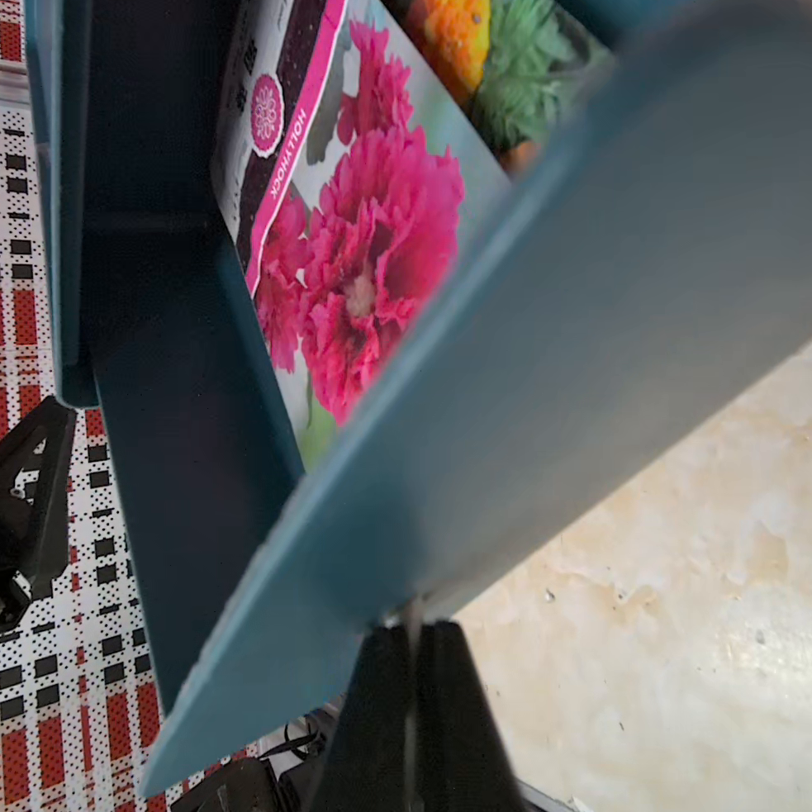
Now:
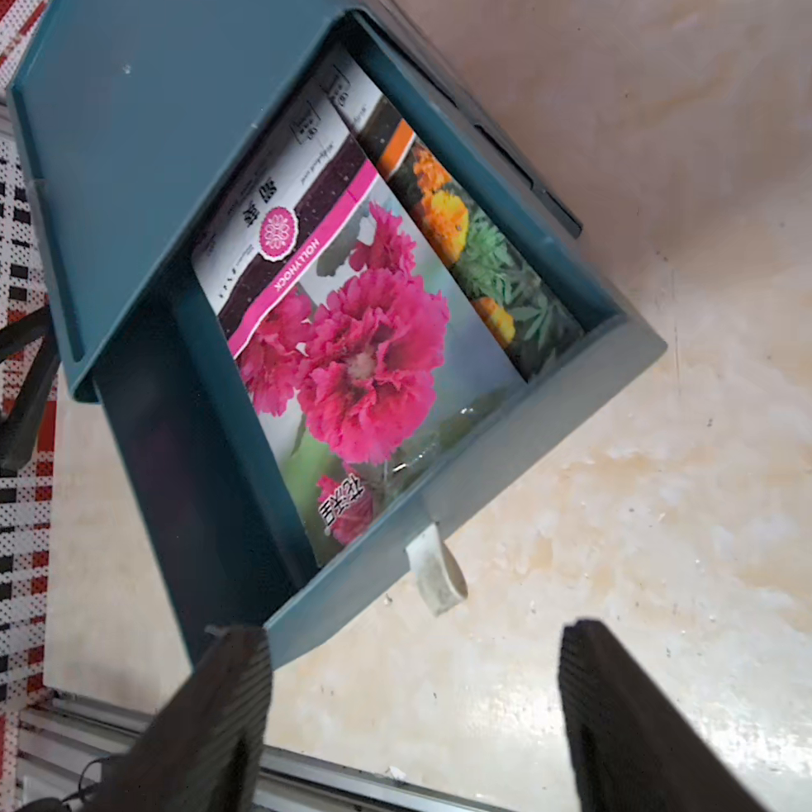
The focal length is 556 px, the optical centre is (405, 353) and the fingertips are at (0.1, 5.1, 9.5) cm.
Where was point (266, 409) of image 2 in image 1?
[281, 364]
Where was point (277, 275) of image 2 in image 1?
[272, 176]
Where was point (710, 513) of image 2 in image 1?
out of view
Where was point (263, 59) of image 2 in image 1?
out of view
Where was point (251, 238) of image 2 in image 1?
[245, 132]
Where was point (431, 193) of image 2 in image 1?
out of view
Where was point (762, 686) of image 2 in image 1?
out of view
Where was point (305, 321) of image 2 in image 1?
[302, 236]
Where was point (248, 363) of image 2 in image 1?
[261, 304]
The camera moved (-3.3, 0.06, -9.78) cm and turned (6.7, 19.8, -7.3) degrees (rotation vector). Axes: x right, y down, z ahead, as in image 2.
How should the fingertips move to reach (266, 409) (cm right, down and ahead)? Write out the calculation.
Match in image 1: (281, 364)
Lens distortion: small
Without the rotation = (281, 364) rotated by (-6.7, -19.8, 7.3) degrees = (46, 405)
Disparity in x = 46 − 266 = -220 px
Pixels from centre = 46 − 405 = -359 px
Depth = (focal length × move right − pixels from centre × move ahead) / disparity = (556 × (-3.3) − (-359) × (-9.78)) / (-220) = (-1834.8 − 3511.02) / (-220) = -5345.82 / (-220) = 24.3 cm
Right of the camera = (x − centre x) × depth / focal length = (266 − 405) × 24.3 / 556 = -6.1 cm
Down from the camera = (y − centre y) × depth / focal length = (409 − 353) × 24.3 / 556 = 2.4 cm
From the fingertips = (right, down, depth) − fingertips = (-6.1, 2.4, 24.3) − (0.1, 5.1, 9.5) = (-6.2, -2.7, 14.8) cm
Between the fingers? no
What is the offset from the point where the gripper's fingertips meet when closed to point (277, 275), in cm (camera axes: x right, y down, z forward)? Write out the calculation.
Match in image 1: (272, 176)
Lens distortion: small
Without the rotation = (272, 176) rotated by (-6.7, -19.8, 7.3) degrees = (74, 195)
Disparity in x = 74 − 277 = -203 px
Pixels from centre = 74 − 405 = -331 px
Depth = (focal length × move right − pixels from centre × move ahead) / disparity = (556 × (-3.3) − (-331) × (-9.78)) / (-203) = (-1834.8 − 3237.18) / (-203) = -5071.98 / (-203) = 25.0 cm
Right of the camera ≈ -5.7 cm
Down from the camera ≈ -3.3 cm
From the fingertips = (right, down, depth) − fingertips = (-5.7, -3.3, 25.0) − (0.1, 5.1, 9.5) = (-5.8, -8.4, 15.5) cm
Between the fingers? no
